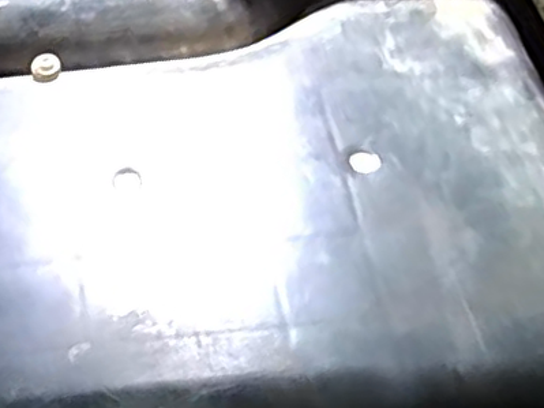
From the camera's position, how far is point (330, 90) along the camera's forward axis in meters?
0.296

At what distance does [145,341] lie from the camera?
23.0cm

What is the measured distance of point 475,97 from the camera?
308 millimetres

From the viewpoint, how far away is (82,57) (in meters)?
0.290

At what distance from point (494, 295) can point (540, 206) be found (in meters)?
0.040

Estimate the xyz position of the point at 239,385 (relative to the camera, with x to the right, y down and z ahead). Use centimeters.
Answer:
(-1.0, 5.2, 22.9)

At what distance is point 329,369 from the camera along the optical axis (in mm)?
237

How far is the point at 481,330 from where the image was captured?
0.833 ft

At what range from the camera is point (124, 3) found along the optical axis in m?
0.293

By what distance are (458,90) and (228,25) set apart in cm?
8.5

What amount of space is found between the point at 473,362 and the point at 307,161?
3.20 inches

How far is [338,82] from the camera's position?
0.984 ft

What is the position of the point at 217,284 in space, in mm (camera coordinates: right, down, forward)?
(-18, 25, 246)

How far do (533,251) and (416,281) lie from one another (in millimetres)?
40

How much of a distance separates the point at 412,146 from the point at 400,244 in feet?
0.134

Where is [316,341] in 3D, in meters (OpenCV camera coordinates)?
(0.012, 0.041, 0.241)

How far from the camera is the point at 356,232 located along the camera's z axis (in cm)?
26.5
